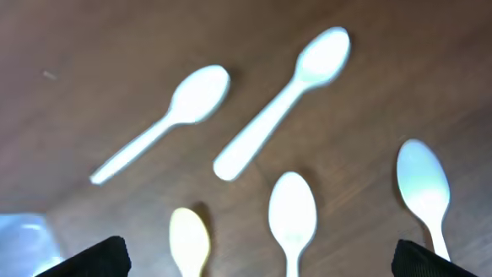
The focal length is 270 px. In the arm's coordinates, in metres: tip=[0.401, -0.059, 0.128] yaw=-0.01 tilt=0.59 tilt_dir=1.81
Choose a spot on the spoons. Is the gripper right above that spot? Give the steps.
Spoons: pixel (293, 210)
Where the gripper would land: (286, 215)
Gap right in the picture ≈ 0.006 m
Gap up in the picture ≈ 0.004 m
Picture right, in the arm's axes = (cos(yaw), sin(yaw)) = (cos(-0.01), sin(-0.01)) = (1.000, -0.010)
Picture up, in the arm's axes = (-sin(yaw), cos(yaw)) = (0.010, 1.000)
Move = gap right * picture right + gap up * picture up = 0.006 * (1.000, -0.010) + 0.004 * (0.010, 1.000) = (0.006, 0.004) m
Goal = tip + move = (0.401, -0.059) + (0.006, 0.004) = (0.407, -0.055) m
Distance to move = sqrt(0.006^2 + 0.004^2) = 0.007 m
Lined up (within 0.02 m)? 0.007 < 0.02, so yes
